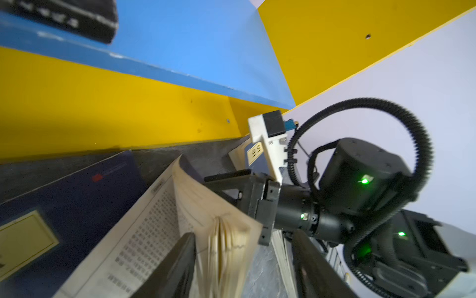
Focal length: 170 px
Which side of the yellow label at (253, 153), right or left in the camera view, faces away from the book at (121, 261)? right
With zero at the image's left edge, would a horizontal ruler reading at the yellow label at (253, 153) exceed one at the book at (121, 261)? yes
